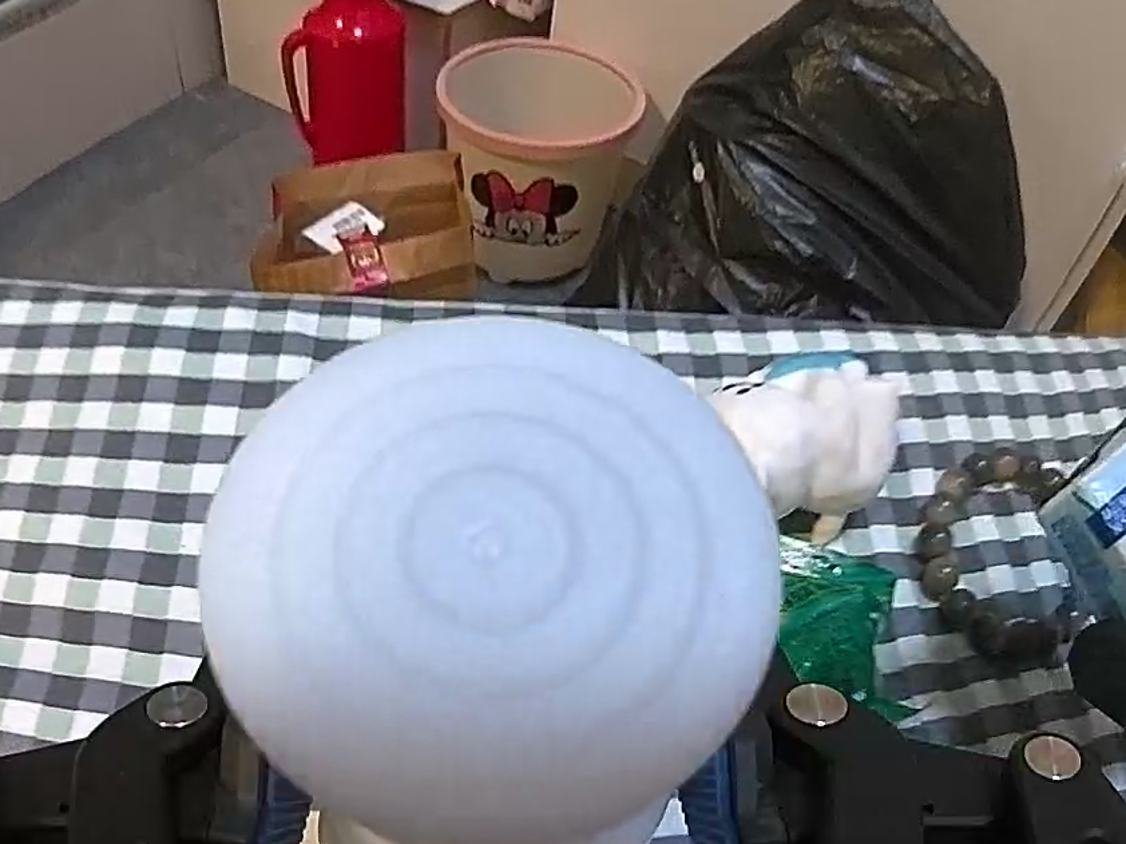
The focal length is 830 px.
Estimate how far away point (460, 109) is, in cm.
91.6
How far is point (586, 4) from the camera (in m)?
0.925
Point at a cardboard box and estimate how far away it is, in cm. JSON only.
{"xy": [423, 254], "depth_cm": 69.0}
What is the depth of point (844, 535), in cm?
22.7
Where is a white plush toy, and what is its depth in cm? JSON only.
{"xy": [808, 424], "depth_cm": 20.1}
